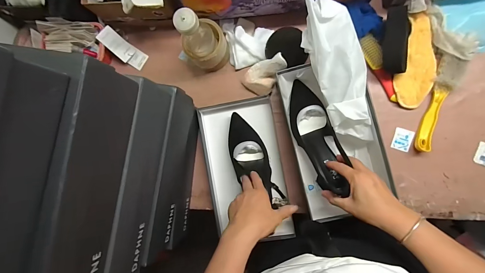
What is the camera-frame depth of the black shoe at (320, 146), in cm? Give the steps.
Opposite edges: (293, 80), (348, 196)
Real size across the line of sight ≈ 25.8 cm
Size in pixels = √((348 - 293)² + (196 - 80)²) = 128 px
Focal length ≈ 260 px
Depth = focal length · real size / size in pixels = 260 · 25.8 / 128 = 52.4 cm
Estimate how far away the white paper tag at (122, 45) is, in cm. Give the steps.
Opposite edges: (99, 31), (144, 65)
Real size across the line of sight ≈ 13.4 cm
Size in pixels = √((144 - 99)² + (65 - 31)²) = 56 px
Depth = focal length · real size / size in pixels = 260 · 13.4 / 56 = 62.2 cm
